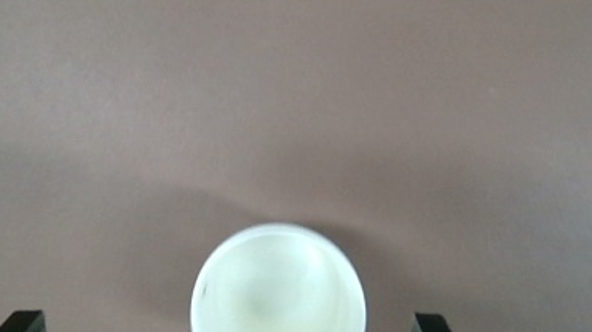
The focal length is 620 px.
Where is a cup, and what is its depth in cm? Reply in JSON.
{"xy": [278, 312], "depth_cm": 28.5}
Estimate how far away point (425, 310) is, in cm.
35.4
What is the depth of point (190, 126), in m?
0.362
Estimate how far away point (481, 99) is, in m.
0.360
